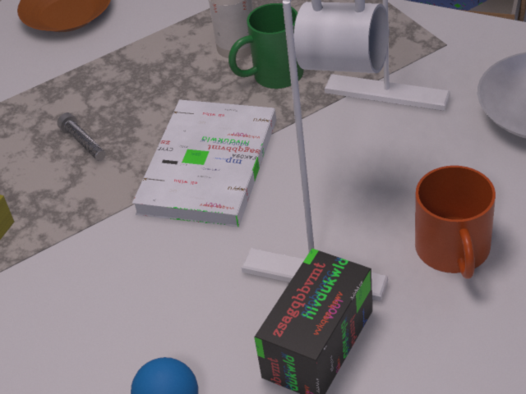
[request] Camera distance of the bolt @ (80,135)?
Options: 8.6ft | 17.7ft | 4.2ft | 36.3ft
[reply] 4.2ft
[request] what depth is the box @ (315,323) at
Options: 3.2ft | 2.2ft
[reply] 3.2ft
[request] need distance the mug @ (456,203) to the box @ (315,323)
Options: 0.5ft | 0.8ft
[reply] 0.8ft
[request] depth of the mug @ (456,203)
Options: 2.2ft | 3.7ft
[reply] 3.7ft
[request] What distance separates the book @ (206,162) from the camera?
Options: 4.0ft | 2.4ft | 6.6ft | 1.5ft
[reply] 4.0ft
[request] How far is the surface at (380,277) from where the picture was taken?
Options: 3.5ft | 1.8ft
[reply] 3.5ft
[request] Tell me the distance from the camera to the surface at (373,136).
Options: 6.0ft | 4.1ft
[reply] 4.1ft
